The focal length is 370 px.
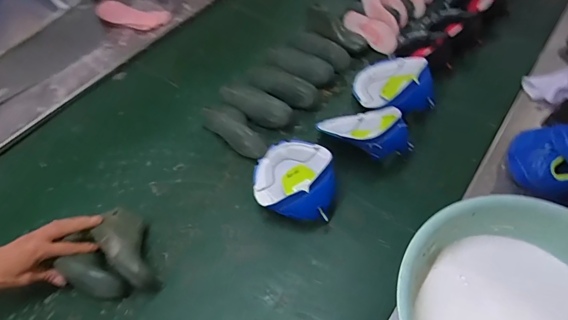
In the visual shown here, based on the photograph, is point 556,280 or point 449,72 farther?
point 449,72

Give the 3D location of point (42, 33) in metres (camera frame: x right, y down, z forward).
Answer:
(-0.498, -0.259, 0.801)

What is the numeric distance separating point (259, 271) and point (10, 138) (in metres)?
0.570

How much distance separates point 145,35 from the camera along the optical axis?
92.2 cm

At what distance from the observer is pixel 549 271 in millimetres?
488

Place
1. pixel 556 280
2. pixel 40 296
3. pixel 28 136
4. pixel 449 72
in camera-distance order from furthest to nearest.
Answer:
1. pixel 449 72
2. pixel 28 136
3. pixel 40 296
4. pixel 556 280

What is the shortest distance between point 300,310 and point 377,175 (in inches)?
11.73

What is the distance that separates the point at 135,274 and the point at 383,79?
624 mm

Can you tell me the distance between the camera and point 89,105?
829 millimetres

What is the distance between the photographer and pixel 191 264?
61.3 cm

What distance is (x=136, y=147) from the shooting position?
76.9 centimetres

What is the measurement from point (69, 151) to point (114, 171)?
0.104 m

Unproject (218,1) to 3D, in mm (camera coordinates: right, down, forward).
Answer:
(-170, -411, 998)

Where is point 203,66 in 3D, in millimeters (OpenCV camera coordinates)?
(-185, -215, 880)

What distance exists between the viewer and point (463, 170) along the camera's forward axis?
2.372ft

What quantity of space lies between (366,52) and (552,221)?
0.541 m

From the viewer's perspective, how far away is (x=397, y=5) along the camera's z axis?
3.026ft

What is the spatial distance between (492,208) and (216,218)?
0.437m

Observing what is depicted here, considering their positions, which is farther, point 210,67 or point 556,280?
point 210,67

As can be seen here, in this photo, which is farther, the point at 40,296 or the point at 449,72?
the point at 449,72

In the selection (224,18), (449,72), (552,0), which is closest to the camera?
(449,72)

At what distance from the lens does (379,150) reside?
0.649 m

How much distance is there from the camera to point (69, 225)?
1.954 feet
